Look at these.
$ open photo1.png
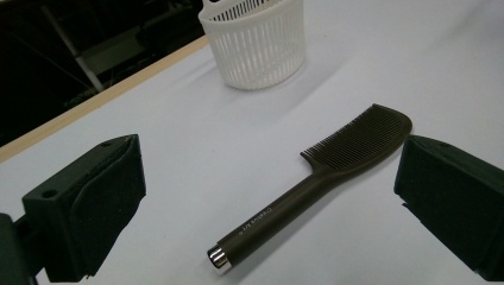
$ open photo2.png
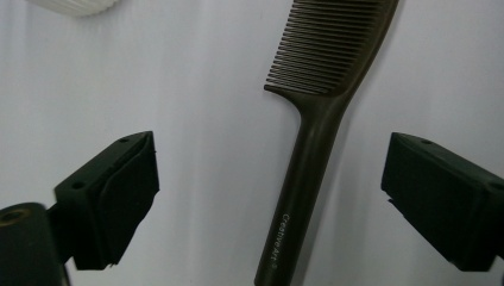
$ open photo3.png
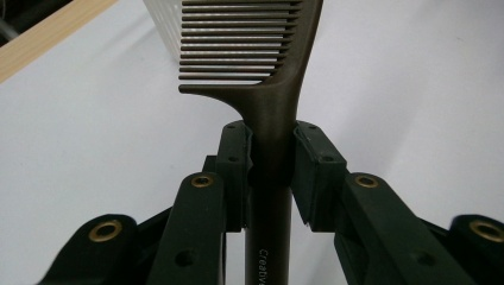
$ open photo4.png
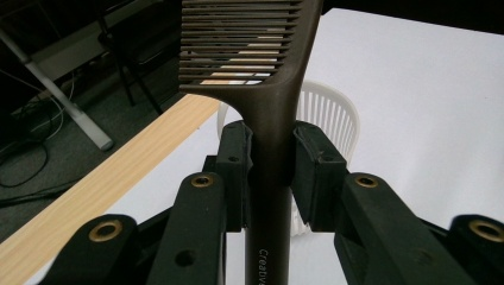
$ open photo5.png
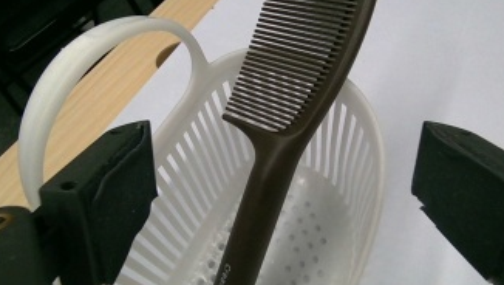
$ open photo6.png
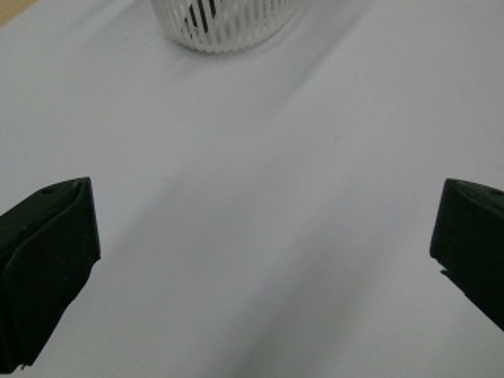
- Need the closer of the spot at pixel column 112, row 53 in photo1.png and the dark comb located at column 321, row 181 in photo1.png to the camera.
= dark comb located at column 321, row 181 in photo1.png
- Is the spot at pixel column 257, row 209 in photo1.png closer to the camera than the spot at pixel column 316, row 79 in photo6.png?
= yep
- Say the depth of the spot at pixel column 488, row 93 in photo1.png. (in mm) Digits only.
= 251
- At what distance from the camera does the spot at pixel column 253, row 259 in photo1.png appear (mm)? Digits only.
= 181
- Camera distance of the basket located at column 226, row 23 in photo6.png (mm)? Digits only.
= 230
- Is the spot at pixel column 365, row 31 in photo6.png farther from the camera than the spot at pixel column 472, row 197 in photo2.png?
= yep
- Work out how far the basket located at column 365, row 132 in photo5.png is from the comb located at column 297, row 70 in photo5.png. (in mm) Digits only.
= 36
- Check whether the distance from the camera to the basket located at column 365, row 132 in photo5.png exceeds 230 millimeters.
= nope
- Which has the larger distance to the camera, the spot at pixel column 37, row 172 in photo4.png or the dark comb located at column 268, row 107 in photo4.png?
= spot at pixel column 37, row 172 in photo4.png
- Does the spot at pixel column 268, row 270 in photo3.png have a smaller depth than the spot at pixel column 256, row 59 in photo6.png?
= yep
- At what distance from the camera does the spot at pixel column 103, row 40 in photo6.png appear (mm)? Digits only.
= 275
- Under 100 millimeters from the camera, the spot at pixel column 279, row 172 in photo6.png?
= nope
